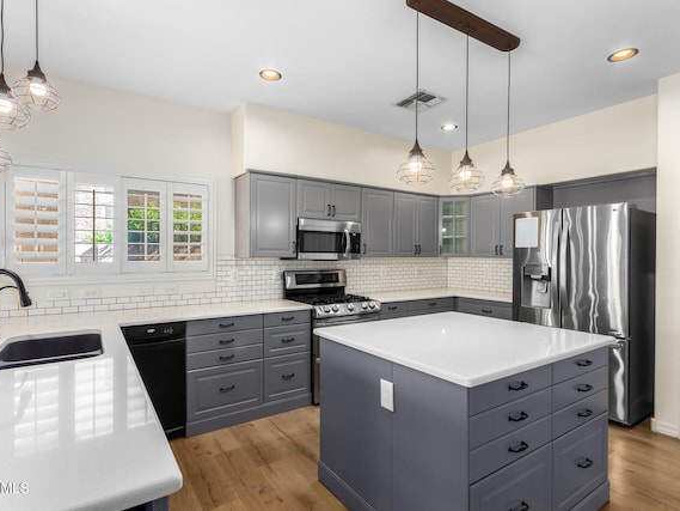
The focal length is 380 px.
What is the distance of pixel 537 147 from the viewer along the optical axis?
4.49 metres

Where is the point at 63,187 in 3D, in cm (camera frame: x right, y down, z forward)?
(-229, -56, 309)

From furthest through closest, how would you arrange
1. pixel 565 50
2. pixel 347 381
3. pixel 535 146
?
pixel 535 146
pixel 565 50
pixel 347 381

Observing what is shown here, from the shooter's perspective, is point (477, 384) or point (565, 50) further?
point (565, 50)

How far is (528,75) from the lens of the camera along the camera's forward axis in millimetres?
3153

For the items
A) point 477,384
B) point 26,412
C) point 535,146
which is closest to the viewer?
point 26,412

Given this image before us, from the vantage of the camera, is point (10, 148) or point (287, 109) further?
point (287, 109)

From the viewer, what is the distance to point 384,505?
193 centimetres

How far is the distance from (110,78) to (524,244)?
4049 mm

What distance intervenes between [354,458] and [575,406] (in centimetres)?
121

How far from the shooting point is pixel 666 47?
275 cm

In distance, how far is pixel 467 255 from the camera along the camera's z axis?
5044 mm

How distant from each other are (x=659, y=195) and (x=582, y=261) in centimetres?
77

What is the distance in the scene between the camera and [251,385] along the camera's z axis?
336 cm

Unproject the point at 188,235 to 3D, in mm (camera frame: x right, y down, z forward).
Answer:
(-1483, -199, 3692)

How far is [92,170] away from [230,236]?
133 centimetres

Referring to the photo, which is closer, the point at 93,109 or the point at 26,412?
the point at 26,412

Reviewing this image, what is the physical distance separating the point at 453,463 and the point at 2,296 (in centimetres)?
332

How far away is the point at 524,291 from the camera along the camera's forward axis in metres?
3.87

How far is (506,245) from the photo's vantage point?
4.66 m

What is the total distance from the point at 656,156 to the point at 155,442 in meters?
4.36

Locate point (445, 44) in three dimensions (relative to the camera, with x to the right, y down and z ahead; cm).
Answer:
(73, -146, 269)

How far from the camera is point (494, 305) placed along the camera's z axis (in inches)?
175
